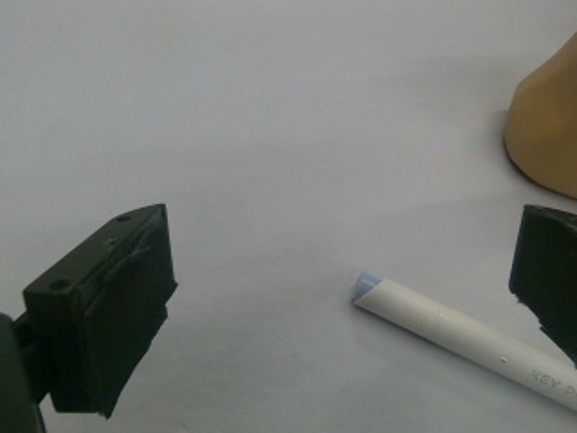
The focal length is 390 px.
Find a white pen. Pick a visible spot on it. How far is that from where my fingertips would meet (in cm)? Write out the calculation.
Where the fingertips would meet: at (335, 223), depth ≈ 11.2 cm
White pen: at (469, 340), depth ≈ 13.0 cm
Forward = object depth - fingertip depth = 13.0 - 11.2 = 1.8 cm
Right of the fingertips ≈ 4.6 cm
Down from the fingertips ≈ 3.9 cm
Straight-line distance = √(forward² + right² + down²) = √(1.8² + 4.6² + 3.9²) = 6.3 cm
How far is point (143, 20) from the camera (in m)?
0.21
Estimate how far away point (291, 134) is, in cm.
18.1
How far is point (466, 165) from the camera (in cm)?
18.8
